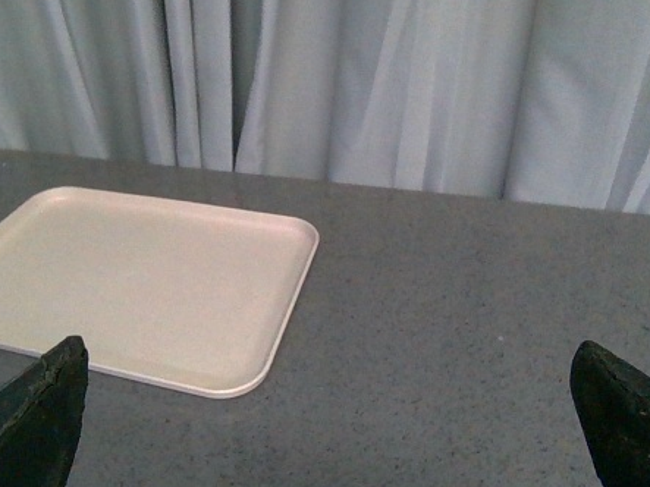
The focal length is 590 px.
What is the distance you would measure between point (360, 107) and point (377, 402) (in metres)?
0.311

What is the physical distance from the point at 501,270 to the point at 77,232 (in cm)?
40.4

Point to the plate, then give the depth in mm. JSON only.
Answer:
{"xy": [121, 285], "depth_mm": 497}

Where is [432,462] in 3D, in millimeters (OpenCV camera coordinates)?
(65, 134, 366)

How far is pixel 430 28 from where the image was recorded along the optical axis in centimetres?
53.2

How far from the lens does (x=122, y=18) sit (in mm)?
604

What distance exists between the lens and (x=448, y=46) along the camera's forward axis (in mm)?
551

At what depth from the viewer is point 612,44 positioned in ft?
1.662

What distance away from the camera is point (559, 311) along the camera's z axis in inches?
19.21

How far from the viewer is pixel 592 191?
60.1cm

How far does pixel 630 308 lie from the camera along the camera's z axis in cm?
49.5

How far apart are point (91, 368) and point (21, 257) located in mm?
180

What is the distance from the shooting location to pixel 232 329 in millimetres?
455

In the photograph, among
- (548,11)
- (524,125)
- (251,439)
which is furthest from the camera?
(524,125)

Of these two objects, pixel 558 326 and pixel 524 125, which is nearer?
pixel 558 326

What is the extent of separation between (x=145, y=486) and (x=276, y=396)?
10.2 centimetres

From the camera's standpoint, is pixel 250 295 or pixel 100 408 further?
pixel 250 295

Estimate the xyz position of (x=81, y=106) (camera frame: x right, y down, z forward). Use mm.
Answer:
(-286, -161, 662)
